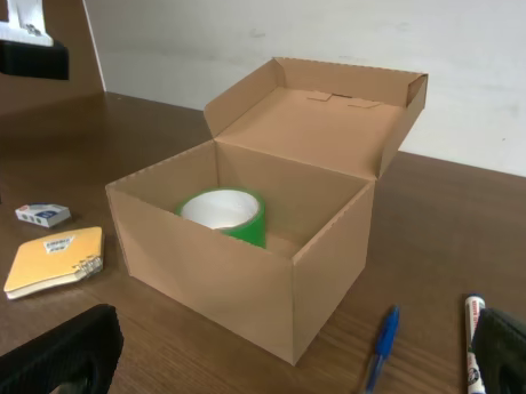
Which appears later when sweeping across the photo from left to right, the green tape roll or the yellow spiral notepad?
The green tape roll.
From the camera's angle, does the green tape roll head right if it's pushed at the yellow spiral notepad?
No.
